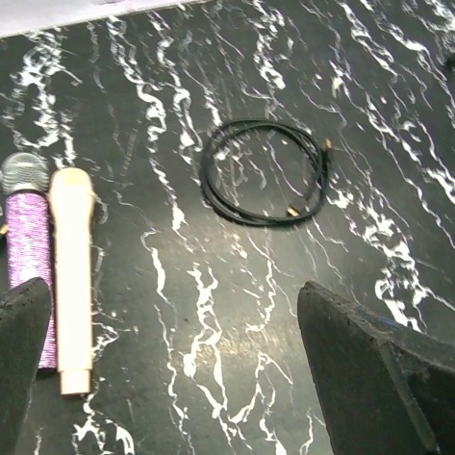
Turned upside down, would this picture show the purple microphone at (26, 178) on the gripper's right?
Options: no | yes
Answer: yes
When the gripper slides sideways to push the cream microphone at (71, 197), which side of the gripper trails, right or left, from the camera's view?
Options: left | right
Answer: right
